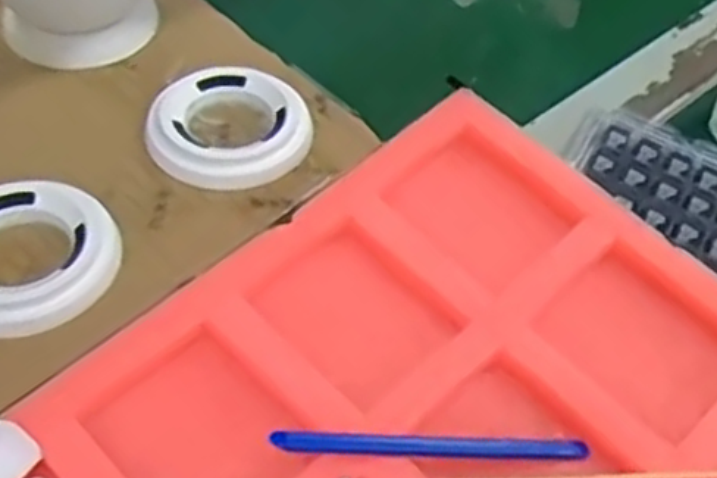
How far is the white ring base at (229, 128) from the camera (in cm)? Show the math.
Endpoints: (144, 128), (314, 128)
Real size ~ 7.6 cm
Size in the image = 314 - 144 = 170 px
Focal length ~ 930 px
Distance from the camera = focal length * real size / size in the image = 930 * 7.6 / 170 = 41.6 cm
